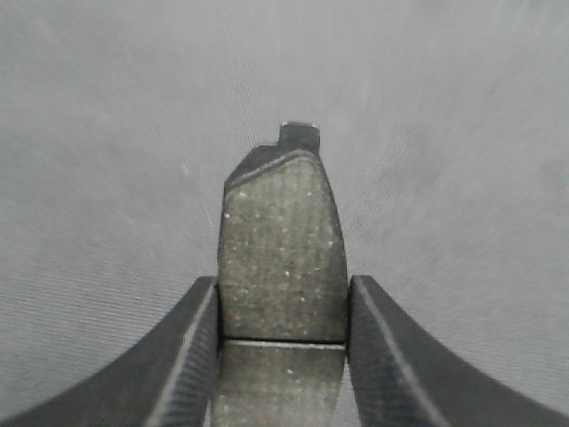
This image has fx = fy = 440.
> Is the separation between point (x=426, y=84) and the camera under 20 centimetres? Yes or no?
No
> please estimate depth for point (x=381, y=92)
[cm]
35.4 centimetres
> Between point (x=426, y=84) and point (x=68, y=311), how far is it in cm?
31.1 centimetres
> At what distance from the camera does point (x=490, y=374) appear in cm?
27.8 centimetres
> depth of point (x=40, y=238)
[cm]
29.7 centimetres
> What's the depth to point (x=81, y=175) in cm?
31.5 centimetres
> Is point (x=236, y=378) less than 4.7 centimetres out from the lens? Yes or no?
No
